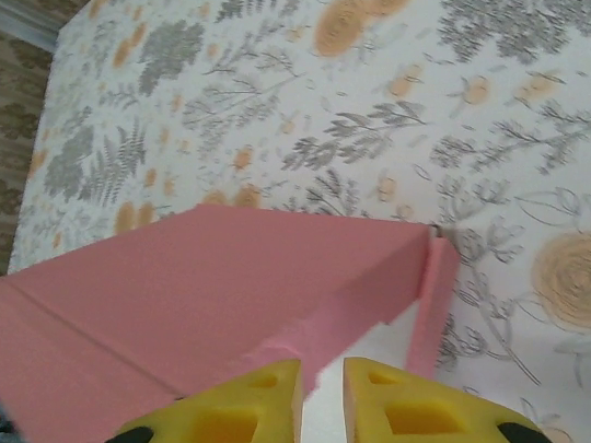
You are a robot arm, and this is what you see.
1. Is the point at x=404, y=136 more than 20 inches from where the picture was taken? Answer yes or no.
No.
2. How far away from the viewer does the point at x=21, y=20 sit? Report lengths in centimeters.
77.0 centimeters.
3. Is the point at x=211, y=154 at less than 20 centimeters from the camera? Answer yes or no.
No.
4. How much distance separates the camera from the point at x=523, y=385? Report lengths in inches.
6.8 inches.
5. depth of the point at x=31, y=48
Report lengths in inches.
31.5 inches.
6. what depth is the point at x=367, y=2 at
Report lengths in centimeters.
27.8 centimeters.
